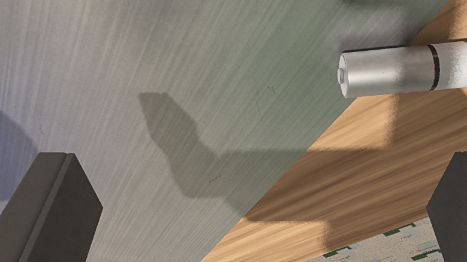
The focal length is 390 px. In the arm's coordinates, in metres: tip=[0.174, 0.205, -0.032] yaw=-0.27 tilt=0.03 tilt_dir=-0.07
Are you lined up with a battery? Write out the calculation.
Battery: at (424, 67)
Going straight down, the gripper lands at: (258, 74)
Offset right in the image ≈ 0.049 m
Offset up in the image ≈ 0.010 m
Image right, in the arm's axes = (cos(yaw), sin(yaw)) = (cos(-0.27), sin(-0.27)) = (0.964, -0.267)
Image up, in the arm's axes = (-sin(yaw), cos(yaw)) = (0.267, 0.964)
Move = offset right × image right + offset up × image up = 0.049 × (0.964, -0.267) + 0.010 × (0.267, 0.964) = (0.050, -0.003) m
Goal = tip + move = (0.174, 0.205) + (0.050, -0.003) = (0.224, 0.202) m
Length of the move = √(0.050² + (-0.003)²) = 0.050 m
Lined up (within 0.02 m)? 0.050 ≥ 0.02, so no
